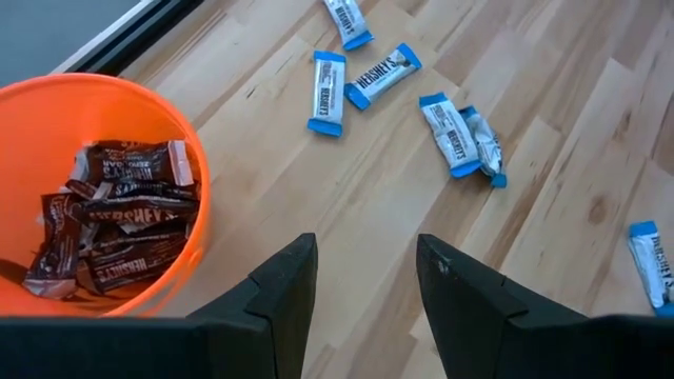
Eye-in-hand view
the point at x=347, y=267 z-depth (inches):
12
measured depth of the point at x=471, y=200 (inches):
14
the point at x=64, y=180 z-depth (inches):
10
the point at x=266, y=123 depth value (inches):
13
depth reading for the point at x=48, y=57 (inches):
13
